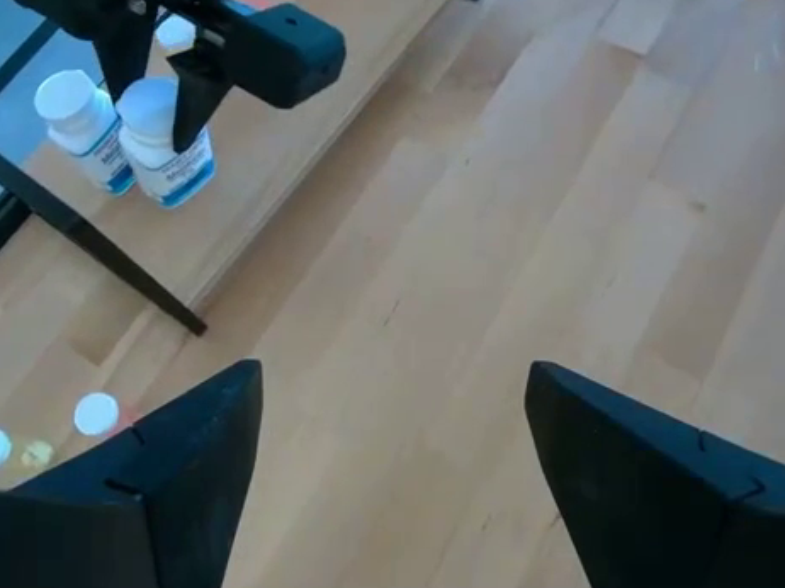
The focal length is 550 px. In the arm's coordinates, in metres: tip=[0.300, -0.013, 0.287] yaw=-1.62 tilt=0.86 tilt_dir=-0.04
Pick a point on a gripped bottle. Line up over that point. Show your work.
Gripped bottle: pixel (169, 141)
Going straight down, the gripper lands at: (362, 543)
Offset right in the picture ≈ -0.118 m
Offset up in the picture ≈ 0.211 m
Picture right, in the arm's axes = (cos(yaw), sin(yaw)) = (cos(-1.62), sin(-1.62)) = (-0.049, -0.999)
Picture up, in the arm's axes = (-sin(yaw), cos(yaw)) = (0.999, -0.049)
Move = offset right * picture right + offset up * picture up = -0.118 * (-0.049, -0.999) + 0.211 * (0.999, -0.049) = (0.217, 0.108) m
Target = tip + move = (0.300, -0.013) + (0.217, 0.108) = (0.517, 0.095) m
Length of the move = sqrt(0.217^2 + 0.108^2) = 0.242 m
Already lined up (within 0.02 m)? 0.242 >= 0.02, so no
